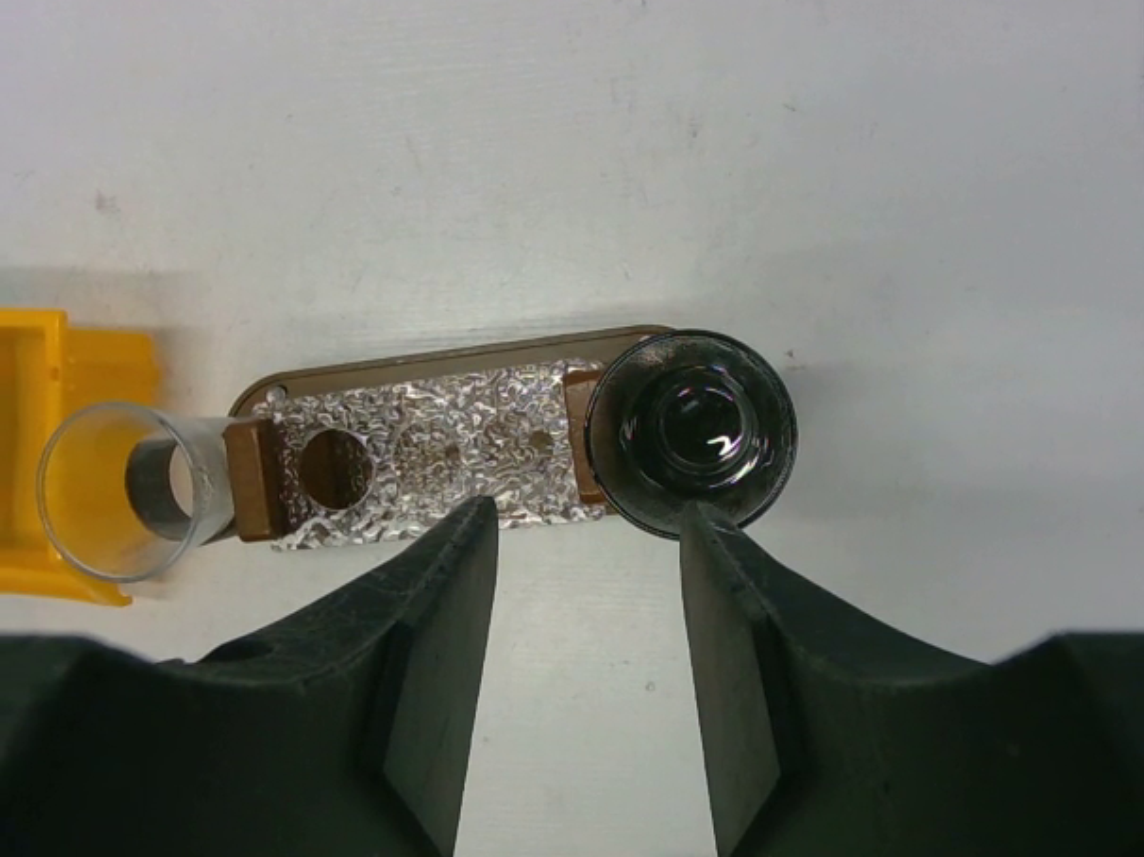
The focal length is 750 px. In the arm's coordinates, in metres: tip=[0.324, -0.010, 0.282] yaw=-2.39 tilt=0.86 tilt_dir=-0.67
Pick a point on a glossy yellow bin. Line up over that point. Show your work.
Glossy yellow bin: pixel (61, 369)
Where the gripper would land: (667, 450)
Error right in the image ~ -0.327 m
Error up in the image ~ 0.040 m
Image right, in the arm's axes = (cos(yaw), sin(yaw)) = (cos(-2.39), sin(-2.39)) = (-0.731, -0.683)
Image up, in the arm's axes = (-sin(yaw), cos(yaw)) = (0.683, -0.731)
Move = error right * image right + error up * image up = -0.327 * (-0.731, -0.683) + 0.040 * (0.683, -0.731) = (0.266, 0.194) m
Target = tip + move = (0.324, -0.010) + (0.266, 0.194) = (0.590, 0.184) m
Length of the move = sqrt(0.266**2 + 0.194**2) = 0.329 m
Already lined up (within 0.02 m)? 0.329 >= 0.02, so no
